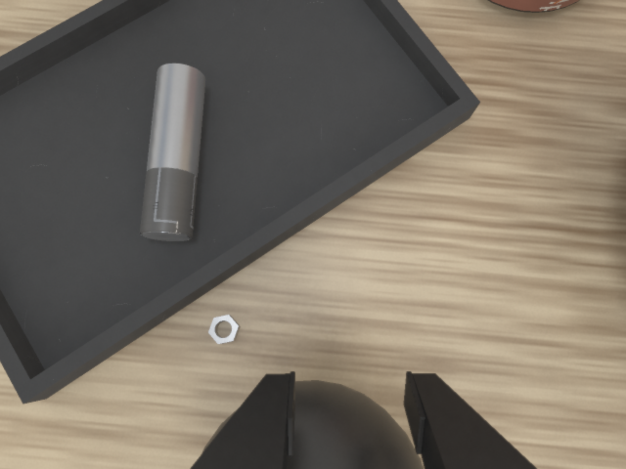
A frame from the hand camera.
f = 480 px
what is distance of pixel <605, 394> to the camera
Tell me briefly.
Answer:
17.5 centimetres from the camera.
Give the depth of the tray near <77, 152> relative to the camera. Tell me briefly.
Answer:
It's roughly 19.4 centimetres from the lens.
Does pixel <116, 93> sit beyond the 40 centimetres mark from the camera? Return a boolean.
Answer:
False
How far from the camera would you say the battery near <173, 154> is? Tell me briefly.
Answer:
Roughly 17.4 centimetres.
